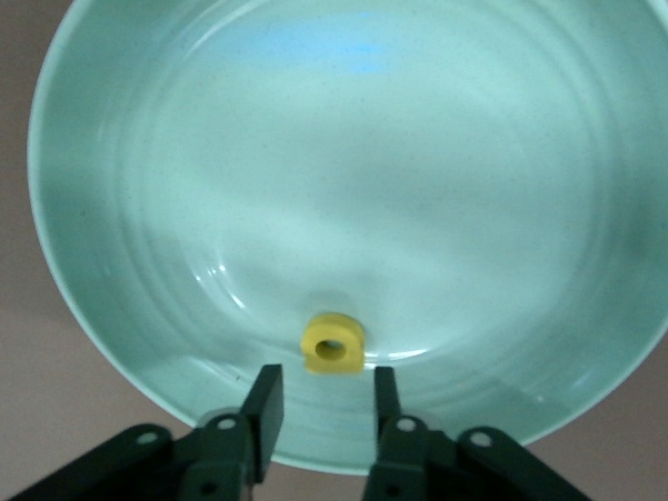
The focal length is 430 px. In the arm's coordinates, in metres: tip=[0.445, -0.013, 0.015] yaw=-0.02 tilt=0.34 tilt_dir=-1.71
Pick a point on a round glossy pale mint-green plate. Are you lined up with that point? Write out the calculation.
Round glossy pale mint-green plate: pixel (450, 157)
Going straight down, the gripper lands at: (331, 376)
Gap right in the picture ~ 0.041 m
Gap up in the picture ~ 0.088 m
Picture right, in the arm's axes = (cos(yaw), sin(yaw)) = (cos(-0.02), sin(-0.02)) = (1.000, -0.020)
Picture up, in the arm's axes = (-sin(yaw), cos(yaw)) = (0.020, 1.000)
Move = gap right * picture right + gap up * picture up = 0.041 * (1.000, -0.020) + 0.088 * (0.020, 1.000) = (0.043, 0.087) m
New position = tip + move = (0.445, -0.013) + (0.043, 0.087) = (0.488, 0.074) m
Length of the move = sqrt(0.043**2 + 0.087**2) = 0.097 m
Lined up (within 0.02 m)? 0.097 >= 0.02, so no
